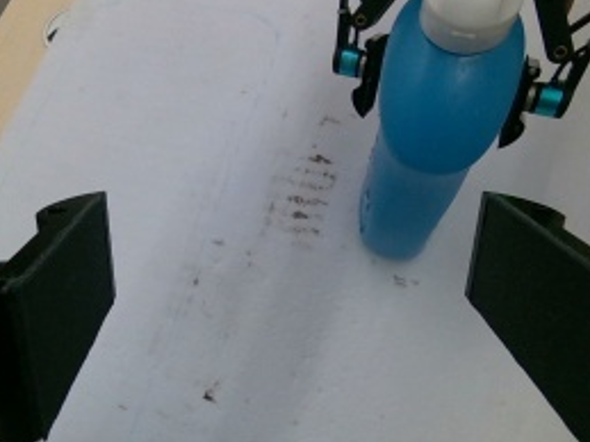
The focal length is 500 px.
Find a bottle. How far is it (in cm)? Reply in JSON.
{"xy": [452, 74], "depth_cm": 18.0}
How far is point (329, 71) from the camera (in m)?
0.390
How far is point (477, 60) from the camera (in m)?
0.177
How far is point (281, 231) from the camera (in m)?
0.350
